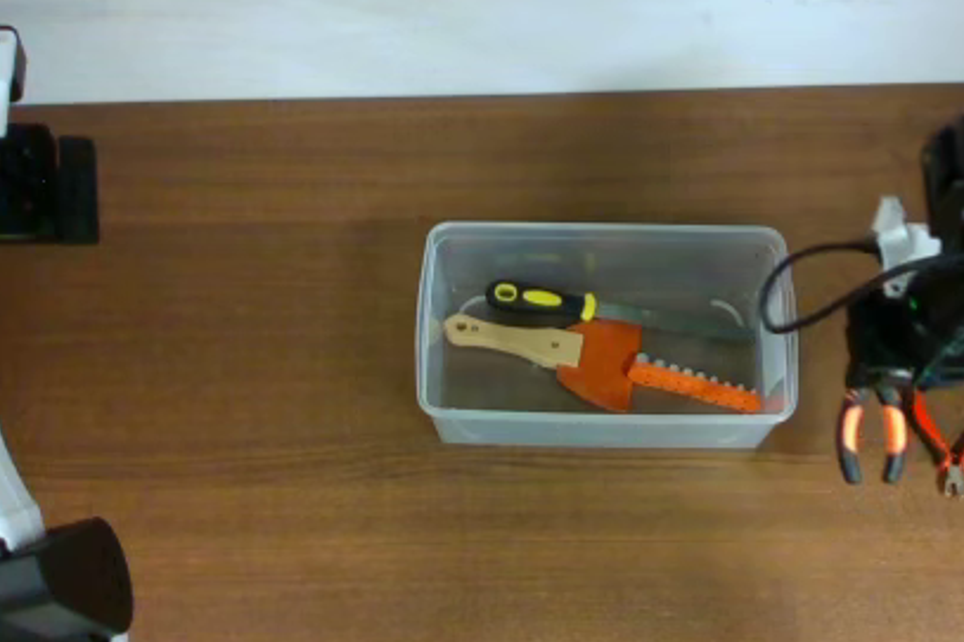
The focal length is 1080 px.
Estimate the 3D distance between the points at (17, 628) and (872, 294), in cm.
58.9
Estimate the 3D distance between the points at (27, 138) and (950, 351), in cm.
60.5
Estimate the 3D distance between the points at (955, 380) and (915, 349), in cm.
5.8
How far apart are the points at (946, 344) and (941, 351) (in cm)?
1.1
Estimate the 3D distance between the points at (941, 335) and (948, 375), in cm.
7.5
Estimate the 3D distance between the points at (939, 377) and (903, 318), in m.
0.058
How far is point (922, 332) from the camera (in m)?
0.731
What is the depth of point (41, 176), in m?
0.635
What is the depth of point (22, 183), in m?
0.633
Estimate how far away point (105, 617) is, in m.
0.532
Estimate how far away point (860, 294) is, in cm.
77.8
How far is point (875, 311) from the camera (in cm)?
77.4
